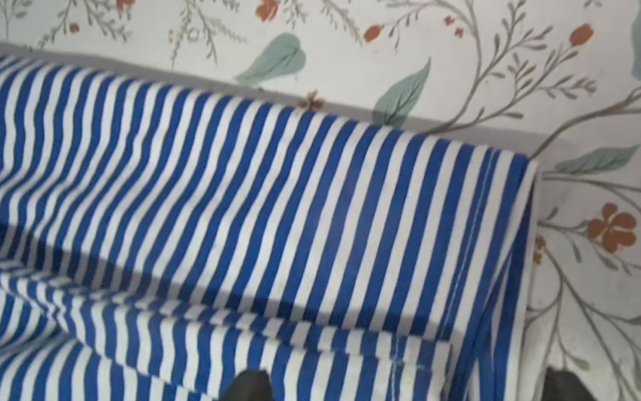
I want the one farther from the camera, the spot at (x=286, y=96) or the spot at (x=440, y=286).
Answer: The spot at (x=286, y=96)
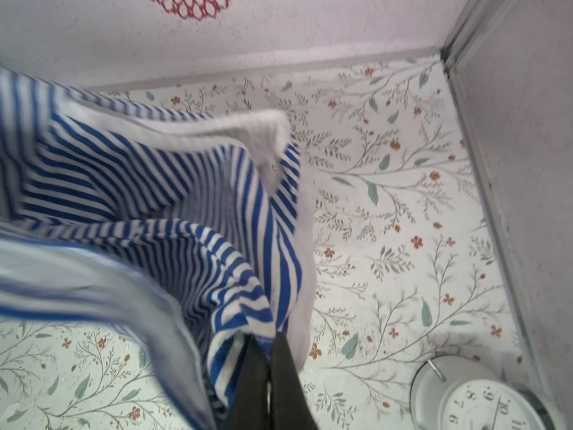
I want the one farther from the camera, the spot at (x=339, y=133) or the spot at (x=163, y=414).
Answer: The spot at (x=339, y=133)
